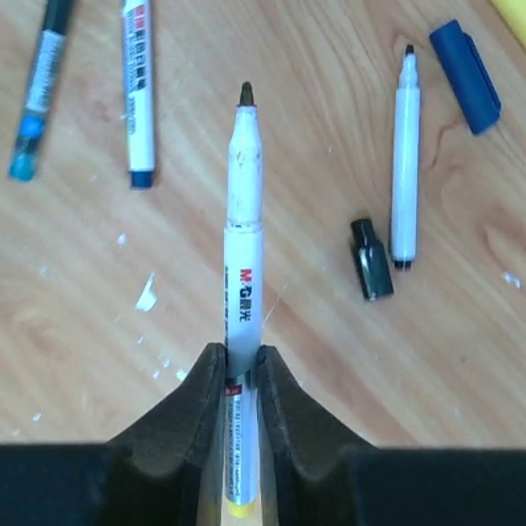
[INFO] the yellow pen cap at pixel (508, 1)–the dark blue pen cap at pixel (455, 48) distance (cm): 2
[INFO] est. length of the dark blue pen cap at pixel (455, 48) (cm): 4
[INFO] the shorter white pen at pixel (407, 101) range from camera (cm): 20
